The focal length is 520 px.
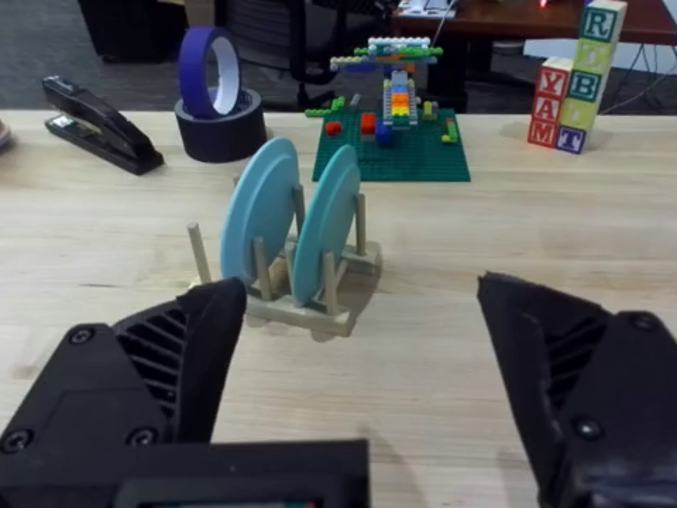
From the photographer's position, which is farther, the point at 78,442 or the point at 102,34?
the point at 102,34

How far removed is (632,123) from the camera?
0.592 metres

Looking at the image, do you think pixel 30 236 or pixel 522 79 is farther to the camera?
pixel 522 79

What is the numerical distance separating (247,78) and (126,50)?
1046 mm

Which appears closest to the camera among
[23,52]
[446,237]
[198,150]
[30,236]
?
[446,237]

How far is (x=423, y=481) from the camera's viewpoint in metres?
0.288

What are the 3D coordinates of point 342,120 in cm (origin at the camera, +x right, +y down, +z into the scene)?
(0.5, -16.1, 62.0)

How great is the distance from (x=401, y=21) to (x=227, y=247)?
1.142 meters

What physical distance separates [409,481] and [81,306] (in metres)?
0.280

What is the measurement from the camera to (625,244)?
1.415 feet

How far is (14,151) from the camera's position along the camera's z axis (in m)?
0.605

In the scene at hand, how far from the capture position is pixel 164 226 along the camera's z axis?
48.2 cm

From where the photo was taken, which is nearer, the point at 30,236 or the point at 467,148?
the point at 30,236

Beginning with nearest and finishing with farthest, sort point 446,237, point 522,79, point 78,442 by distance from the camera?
point 78,442 → point 446,237 → point 522,79

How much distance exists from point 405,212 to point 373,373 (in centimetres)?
18.5

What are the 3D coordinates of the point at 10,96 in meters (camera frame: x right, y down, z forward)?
(-1.871, -0.901, 3.006)

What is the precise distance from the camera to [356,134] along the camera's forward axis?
1.945ft

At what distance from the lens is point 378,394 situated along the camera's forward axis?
1.093 feet

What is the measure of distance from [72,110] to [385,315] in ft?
1.425

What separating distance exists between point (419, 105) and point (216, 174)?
0.265m

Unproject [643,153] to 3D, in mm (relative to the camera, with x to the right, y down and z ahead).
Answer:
(330, -109, 542)

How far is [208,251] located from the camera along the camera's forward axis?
450 mm

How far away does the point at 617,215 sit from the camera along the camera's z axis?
46.2 centimetres
